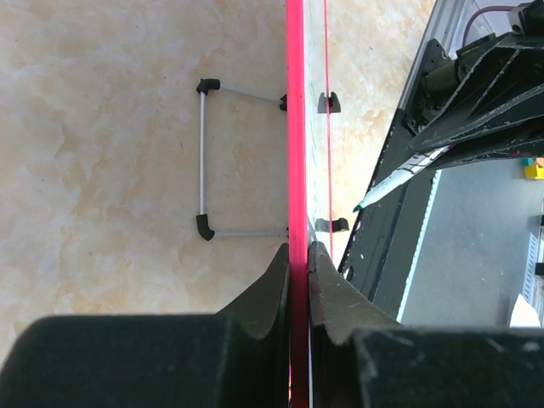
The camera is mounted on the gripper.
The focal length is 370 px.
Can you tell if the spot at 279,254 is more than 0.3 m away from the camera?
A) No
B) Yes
A)
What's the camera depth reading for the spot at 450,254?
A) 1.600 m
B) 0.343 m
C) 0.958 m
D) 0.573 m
D)
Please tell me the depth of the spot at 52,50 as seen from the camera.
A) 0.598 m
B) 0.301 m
B)
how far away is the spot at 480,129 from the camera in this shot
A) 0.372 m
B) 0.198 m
B)
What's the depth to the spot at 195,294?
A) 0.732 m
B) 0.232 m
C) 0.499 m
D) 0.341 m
D)
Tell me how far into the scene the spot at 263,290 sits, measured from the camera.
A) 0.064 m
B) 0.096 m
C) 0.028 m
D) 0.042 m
B)
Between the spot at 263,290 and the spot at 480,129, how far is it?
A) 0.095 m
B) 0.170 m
B)
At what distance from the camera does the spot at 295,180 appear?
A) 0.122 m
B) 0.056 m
A)
